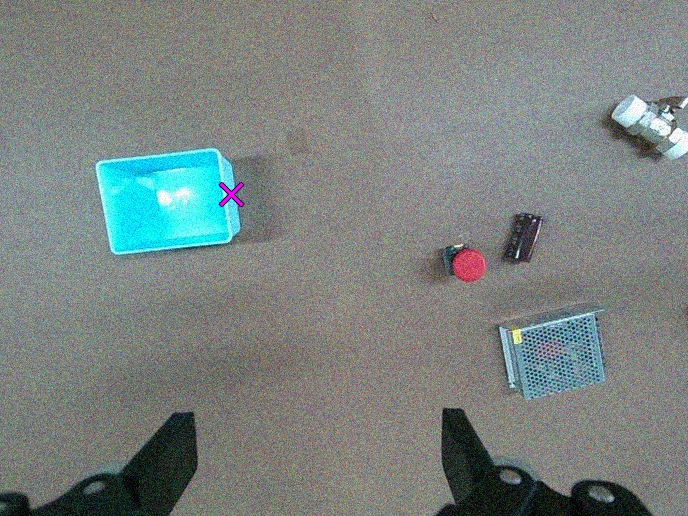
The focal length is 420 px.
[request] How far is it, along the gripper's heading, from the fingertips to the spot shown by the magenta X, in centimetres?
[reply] 35.8 centimetres
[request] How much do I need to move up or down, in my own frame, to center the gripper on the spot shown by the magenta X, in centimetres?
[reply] 11.6 centimetres up
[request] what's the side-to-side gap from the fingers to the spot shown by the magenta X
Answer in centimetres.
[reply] 13.2 centimetres left
